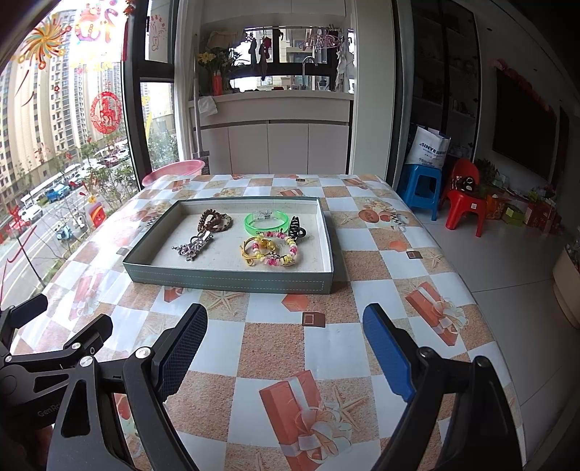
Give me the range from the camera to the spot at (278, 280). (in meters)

0.253 metres.

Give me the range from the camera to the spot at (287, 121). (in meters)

1.371 metres.

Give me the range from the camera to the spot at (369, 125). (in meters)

1.226 metres.

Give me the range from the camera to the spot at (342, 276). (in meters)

0.289 metres.

